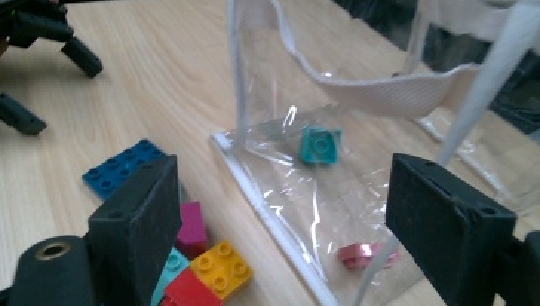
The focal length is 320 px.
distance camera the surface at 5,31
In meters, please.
0.268
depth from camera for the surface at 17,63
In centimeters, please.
33.2
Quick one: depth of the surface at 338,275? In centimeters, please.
24.3
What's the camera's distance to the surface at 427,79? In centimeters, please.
13.9
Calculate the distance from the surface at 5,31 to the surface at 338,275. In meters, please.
0.344
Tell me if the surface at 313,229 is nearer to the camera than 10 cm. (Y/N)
N
